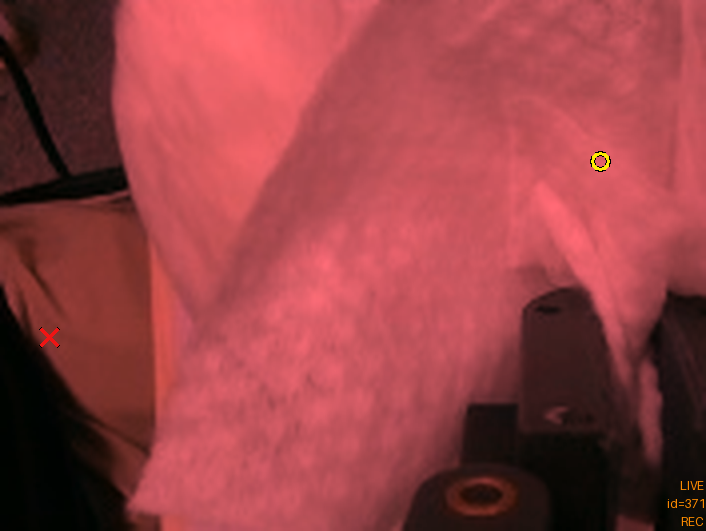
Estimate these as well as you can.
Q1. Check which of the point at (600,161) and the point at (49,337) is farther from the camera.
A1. The point at (49,337).

